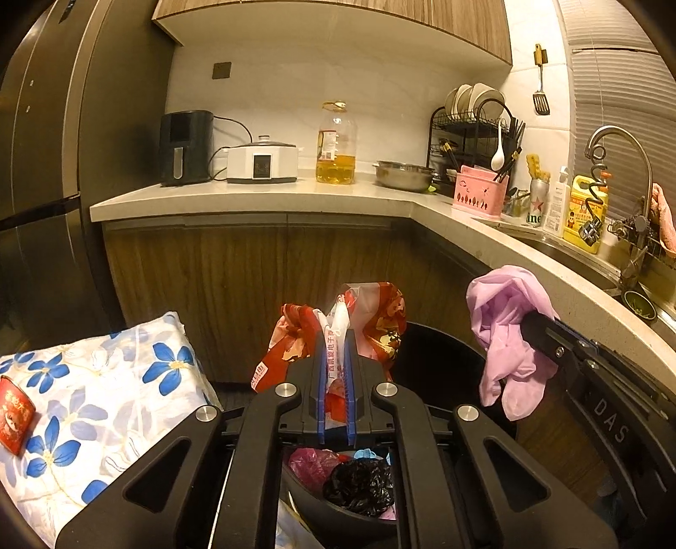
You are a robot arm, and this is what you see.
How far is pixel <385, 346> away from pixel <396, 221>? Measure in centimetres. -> 63.4 cm.
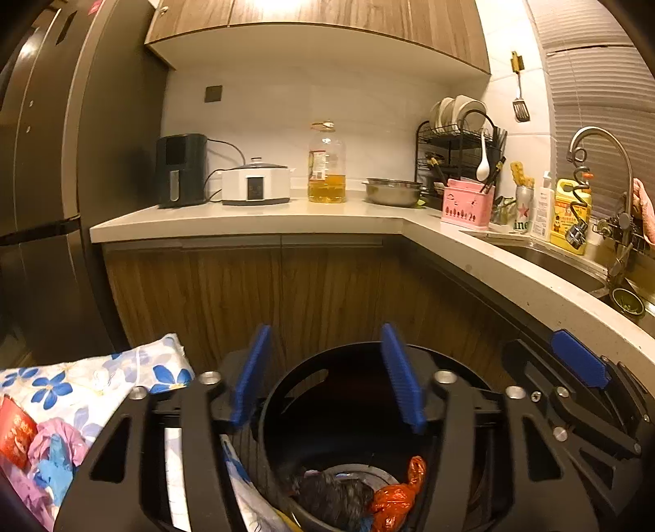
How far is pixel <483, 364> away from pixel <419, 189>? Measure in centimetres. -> 82.4 cm.
